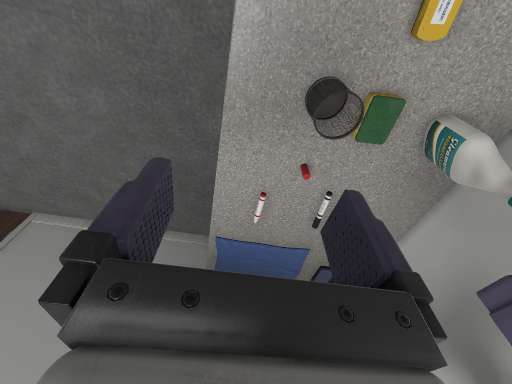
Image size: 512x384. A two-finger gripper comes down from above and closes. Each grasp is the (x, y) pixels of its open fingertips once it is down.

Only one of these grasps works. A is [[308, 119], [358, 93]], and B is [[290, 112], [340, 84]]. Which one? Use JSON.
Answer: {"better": "A", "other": "finger_hits_object"}

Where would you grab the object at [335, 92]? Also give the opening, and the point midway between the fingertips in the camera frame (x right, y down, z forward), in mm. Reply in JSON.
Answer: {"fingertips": [[312, 127], [357, 91]], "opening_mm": 90, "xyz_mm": [138, -144, 392]}

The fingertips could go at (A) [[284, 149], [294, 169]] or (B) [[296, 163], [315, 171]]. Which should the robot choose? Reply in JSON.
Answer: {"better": "B", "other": "misses"}

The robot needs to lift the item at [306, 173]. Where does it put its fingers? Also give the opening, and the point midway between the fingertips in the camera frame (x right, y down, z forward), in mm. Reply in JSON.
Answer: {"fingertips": [[297, 171], [313, 166]], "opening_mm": 38, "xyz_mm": [119, -56, 536]}

